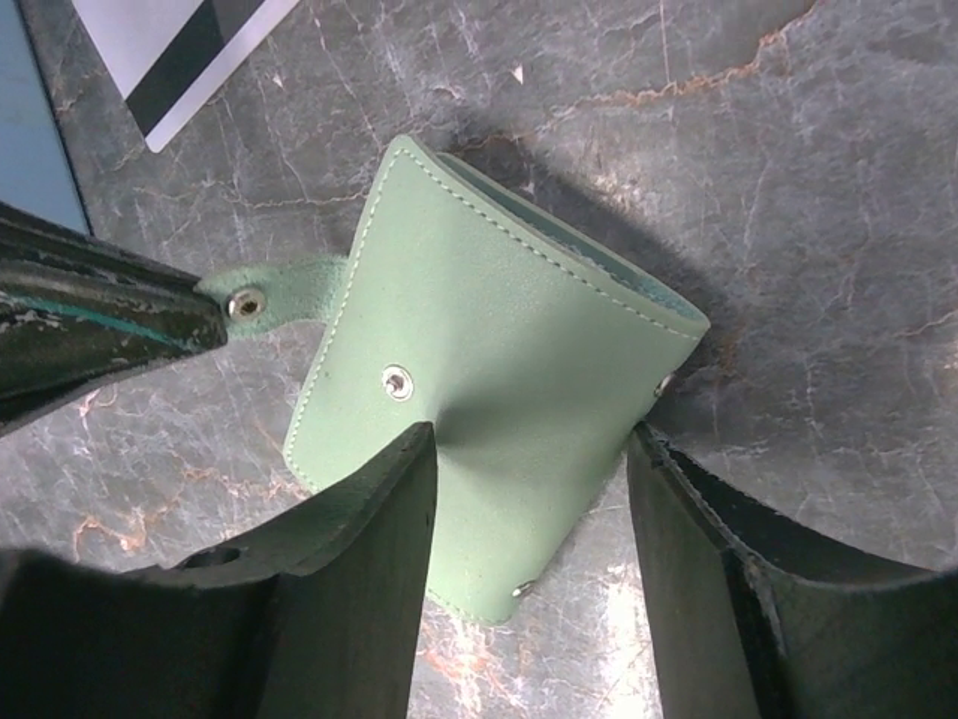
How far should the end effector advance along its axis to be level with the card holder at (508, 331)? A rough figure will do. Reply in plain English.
The card holder at (508, 331) lies ahead of the gripper tips, along the gripper axis, by 1 cm.
